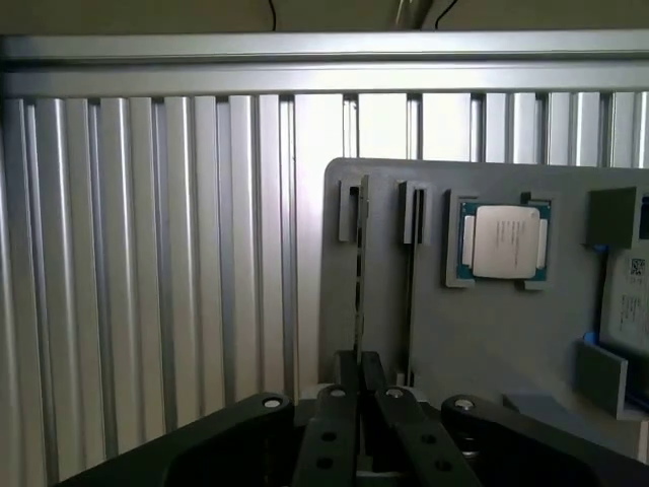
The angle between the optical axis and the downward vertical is 2°.
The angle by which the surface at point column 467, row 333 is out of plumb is 89°.
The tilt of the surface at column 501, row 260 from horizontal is 0°.
